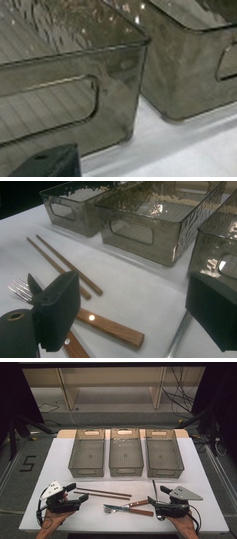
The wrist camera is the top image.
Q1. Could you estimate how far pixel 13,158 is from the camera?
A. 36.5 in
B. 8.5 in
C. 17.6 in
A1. B

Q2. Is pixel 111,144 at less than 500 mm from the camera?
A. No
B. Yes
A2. B

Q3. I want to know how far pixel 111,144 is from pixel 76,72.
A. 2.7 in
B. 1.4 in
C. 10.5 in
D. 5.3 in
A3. A

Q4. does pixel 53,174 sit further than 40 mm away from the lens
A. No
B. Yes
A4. B

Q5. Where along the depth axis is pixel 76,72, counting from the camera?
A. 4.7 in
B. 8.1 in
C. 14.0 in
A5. B

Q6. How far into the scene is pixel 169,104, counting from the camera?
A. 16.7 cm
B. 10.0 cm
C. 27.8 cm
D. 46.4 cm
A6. C

